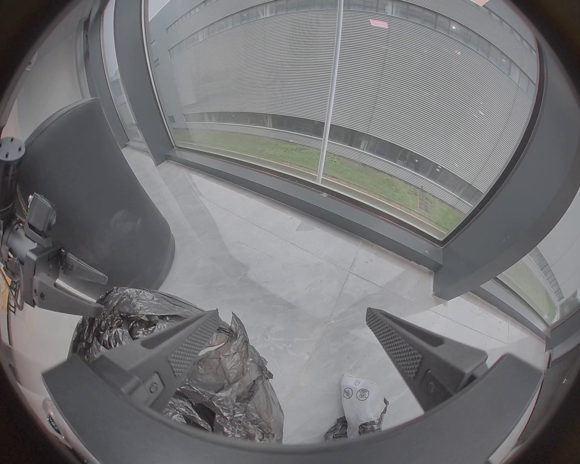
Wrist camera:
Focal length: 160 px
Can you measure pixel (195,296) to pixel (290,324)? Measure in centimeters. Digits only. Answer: 22.6
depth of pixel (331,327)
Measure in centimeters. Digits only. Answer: 29.3
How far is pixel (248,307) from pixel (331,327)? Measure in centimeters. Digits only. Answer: 18.3
